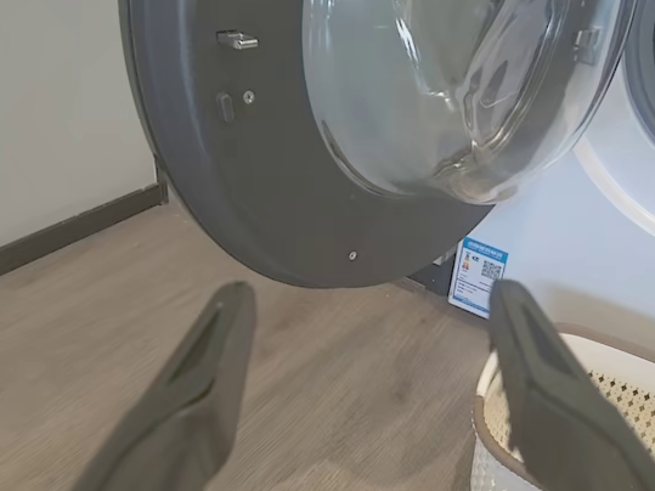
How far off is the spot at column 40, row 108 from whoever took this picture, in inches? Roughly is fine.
39 inches.
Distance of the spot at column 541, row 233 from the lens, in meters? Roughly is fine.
0.76 meters.
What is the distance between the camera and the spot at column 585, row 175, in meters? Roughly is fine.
0.68 meters.
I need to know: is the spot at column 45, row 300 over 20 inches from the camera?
Yes.
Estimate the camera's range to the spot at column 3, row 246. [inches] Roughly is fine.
41 inches.
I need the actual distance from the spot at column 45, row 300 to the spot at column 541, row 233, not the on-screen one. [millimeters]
763 millimeters.
